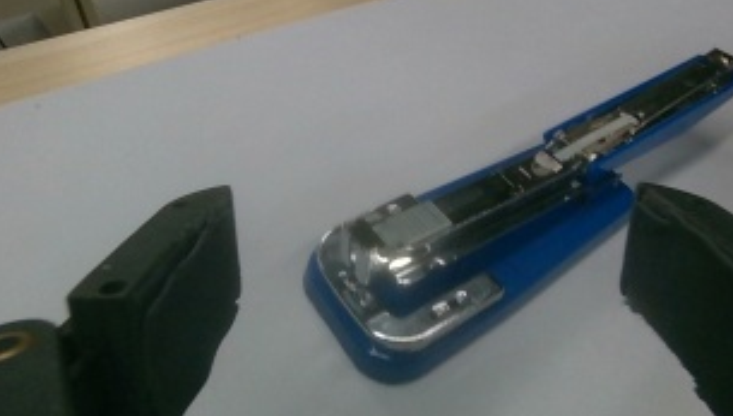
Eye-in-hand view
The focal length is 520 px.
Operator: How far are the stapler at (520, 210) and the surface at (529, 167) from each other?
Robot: 1.7 centimetres
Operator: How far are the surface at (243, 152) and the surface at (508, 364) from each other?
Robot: 14.2 centimetres
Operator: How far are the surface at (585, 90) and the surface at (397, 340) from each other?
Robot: 19.5 centimetres
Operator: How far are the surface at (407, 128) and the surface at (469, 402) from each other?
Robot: 13.4 centimetres
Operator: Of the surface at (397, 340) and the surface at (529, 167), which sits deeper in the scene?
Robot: The surface at (529, 167)
